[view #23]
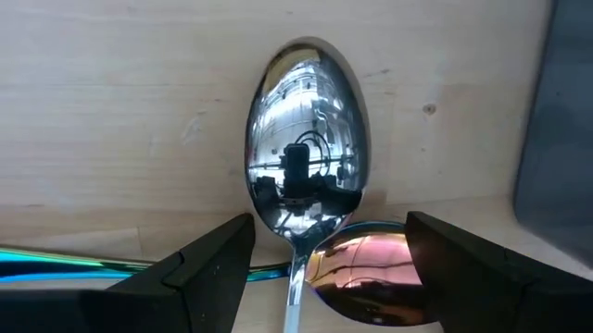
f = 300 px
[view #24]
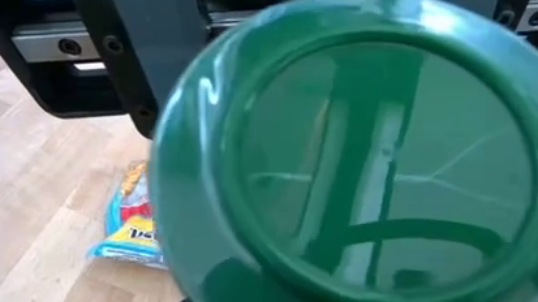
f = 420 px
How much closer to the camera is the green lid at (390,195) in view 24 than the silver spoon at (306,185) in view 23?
0.036 m.
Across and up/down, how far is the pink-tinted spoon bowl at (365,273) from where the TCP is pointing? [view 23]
Right: 0.014 m and down: 0.017 m.
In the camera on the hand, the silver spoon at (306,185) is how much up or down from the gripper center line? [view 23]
Up: 0.019 m.
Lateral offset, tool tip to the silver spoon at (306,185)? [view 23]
Left: 0.008 m.
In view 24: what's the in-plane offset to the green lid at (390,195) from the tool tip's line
Right: 0.002 m and up: 0.038 m.
